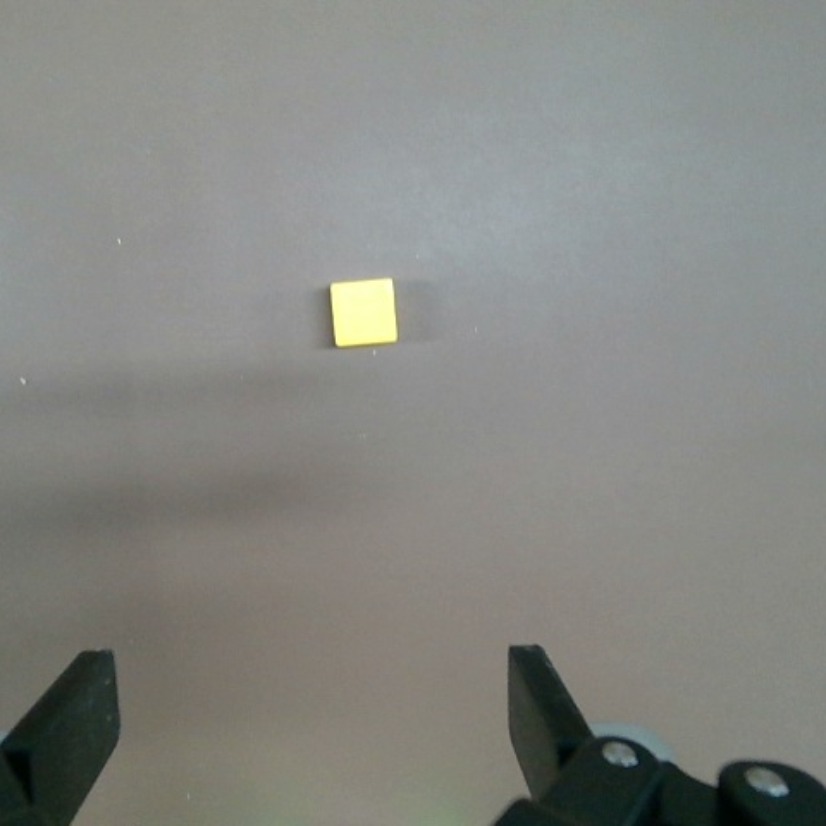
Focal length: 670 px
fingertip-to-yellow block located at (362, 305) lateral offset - 0.019 metres to the right
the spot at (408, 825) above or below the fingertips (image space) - below
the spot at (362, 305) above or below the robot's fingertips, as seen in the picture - above
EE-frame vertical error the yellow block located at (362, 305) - 0.104 metres up
